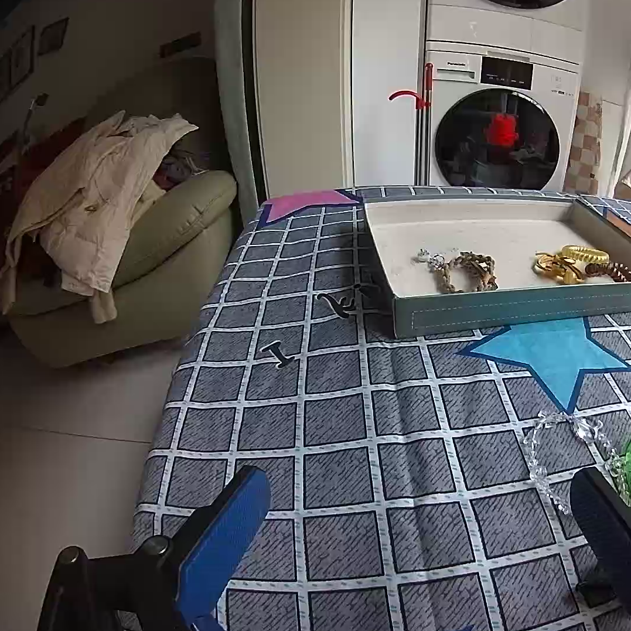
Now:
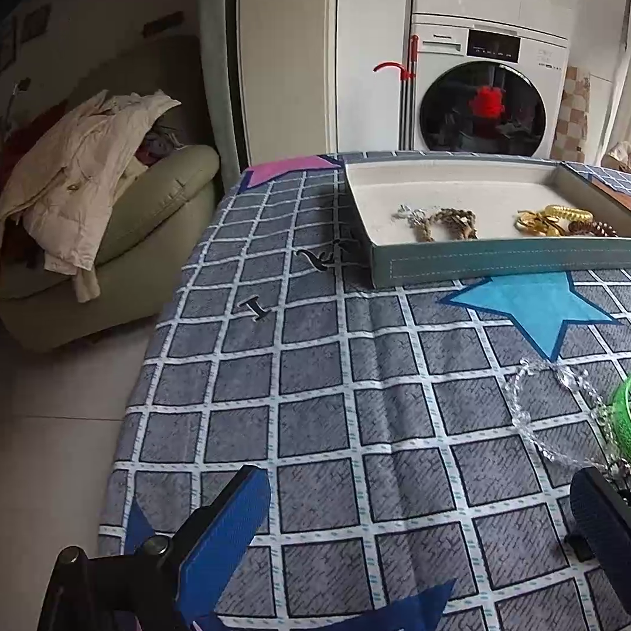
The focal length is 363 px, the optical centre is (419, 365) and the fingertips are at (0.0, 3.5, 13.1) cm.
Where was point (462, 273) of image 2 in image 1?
[482, 322]
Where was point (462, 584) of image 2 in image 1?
[479, 630]
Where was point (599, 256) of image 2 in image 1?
[615, 301]
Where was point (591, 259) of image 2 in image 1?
[608, 304]
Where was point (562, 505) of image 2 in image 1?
[575, 555]
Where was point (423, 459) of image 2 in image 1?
[445, 513]
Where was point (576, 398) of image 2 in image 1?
[591, 450]
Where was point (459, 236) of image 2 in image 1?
[478, 283]
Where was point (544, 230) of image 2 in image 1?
[562, 274]
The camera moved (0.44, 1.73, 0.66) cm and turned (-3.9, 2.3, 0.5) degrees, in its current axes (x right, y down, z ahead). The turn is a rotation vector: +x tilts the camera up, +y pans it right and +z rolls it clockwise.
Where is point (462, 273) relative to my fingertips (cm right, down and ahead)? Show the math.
Same point in image 1: (482, 322)
Lens distortion: too large to triangulate
Estimated depth ≈ 25.9 cm
Right of the camera ≈ 3.2 cm
Down from the camera ≈ -6.8 cm
Offset = (right, down, depth) - fingertips = (3.2, -6.8, 25.9) - (0.0, 3.5, 13.1) = (3.2, -10.3, 12.8) cm
Between the fingers? no
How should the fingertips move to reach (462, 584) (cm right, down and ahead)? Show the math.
Same point in image 1: (479, 630)
Lens distortion: too large to triangulate
Estimated depth ≈ 12.9 cm
Right of the camera ≈ 1.8 cm
Down from the camera ≈ 9.0 cm
Offset = (right, down, depth) - fingertips = (1.8, 9.0, 12.9) - (0.0, 3.5, 13.1) = (1.8, 5.5, -0.2) cm
Between the fingers? no
